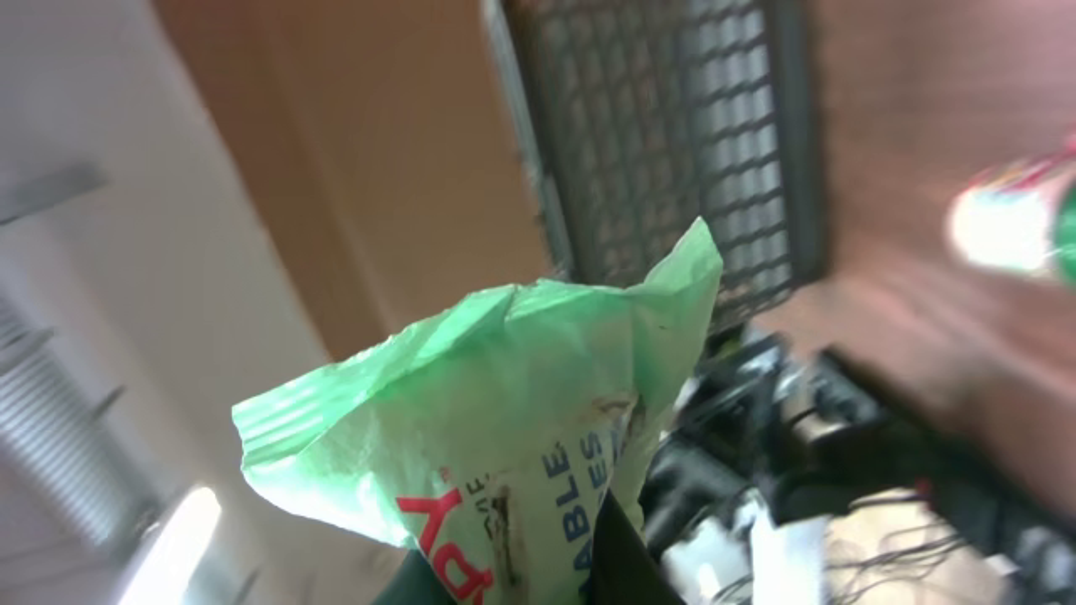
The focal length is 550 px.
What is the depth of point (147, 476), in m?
2.050
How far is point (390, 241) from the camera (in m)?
0.985
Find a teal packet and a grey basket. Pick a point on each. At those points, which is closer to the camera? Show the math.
Teal packet: at (454, 444), depth ≈ 7.1 cm
Grey basket: at (656, 86), depth ≈ 49.5 cm
Compare the depths: 7.1 < 49.5
Answer: teal packet
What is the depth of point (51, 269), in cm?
200.6
